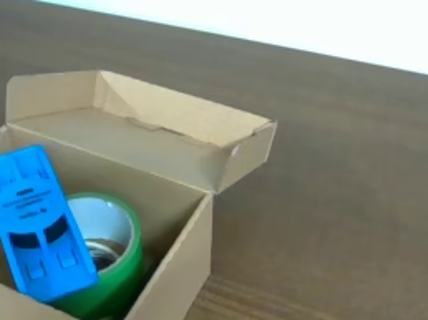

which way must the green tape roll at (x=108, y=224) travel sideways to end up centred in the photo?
Right
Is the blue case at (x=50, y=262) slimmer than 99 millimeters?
Yes
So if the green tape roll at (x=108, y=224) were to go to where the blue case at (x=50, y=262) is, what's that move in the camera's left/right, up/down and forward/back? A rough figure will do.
31 millimeters left; 27 millimeters down; 59 millimeters back
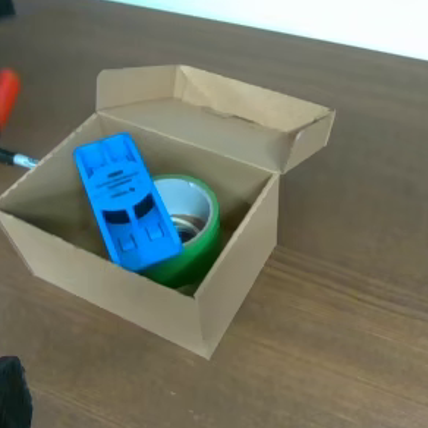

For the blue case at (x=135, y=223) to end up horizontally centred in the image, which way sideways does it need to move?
Right
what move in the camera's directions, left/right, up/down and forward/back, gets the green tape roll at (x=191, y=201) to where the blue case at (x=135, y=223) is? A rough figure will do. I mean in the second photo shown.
36 millimeters left; 18 millimeters down; 54 millimeters back
